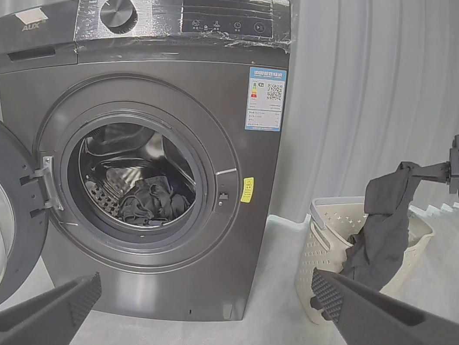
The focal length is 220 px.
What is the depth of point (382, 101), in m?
0.915
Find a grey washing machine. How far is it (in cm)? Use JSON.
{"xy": [136, 136], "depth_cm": 69.7}
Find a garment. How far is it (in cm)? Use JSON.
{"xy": [151, 199], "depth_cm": 59.3}
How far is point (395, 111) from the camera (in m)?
0.965
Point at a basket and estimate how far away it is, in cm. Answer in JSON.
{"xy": [336, 217], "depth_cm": 71.1}
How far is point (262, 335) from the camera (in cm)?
57.6
